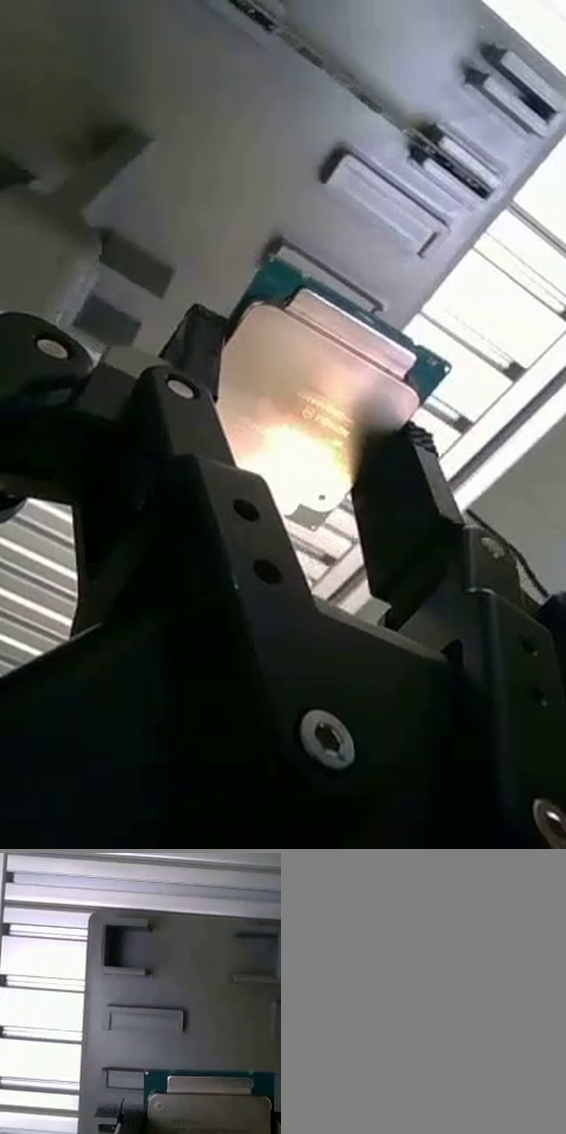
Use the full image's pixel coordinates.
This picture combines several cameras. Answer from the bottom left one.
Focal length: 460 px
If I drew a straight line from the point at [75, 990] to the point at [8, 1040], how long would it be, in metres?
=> The point at [75, 990] and the point at [8, 1040] are 0.065 m apart.
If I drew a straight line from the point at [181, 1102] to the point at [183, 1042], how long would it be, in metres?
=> The point at [181, 1102] and the point at [183, 1042] are 0.188 m apart.
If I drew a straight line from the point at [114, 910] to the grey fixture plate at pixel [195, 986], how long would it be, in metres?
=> The point at [114, 910] and the grey fixture plate at pixel [195, 986] are 0.084 m apart.
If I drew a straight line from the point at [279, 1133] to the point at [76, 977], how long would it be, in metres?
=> The point at [279, 1133] and the point at [76, 977] are 0.235 m apart.
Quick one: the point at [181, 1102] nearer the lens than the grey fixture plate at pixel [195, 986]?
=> Yes
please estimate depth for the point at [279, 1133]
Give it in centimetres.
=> In camera coordinates, the point at [279, 1133] has a depth of 14.7 cm.
